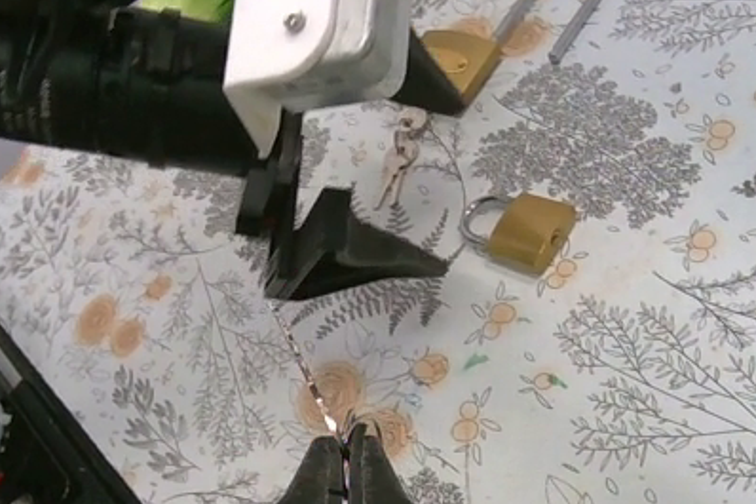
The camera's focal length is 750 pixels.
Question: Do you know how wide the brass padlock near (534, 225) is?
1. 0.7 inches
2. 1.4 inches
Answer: 2

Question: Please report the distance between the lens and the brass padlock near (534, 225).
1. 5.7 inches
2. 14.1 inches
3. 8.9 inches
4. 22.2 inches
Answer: 2

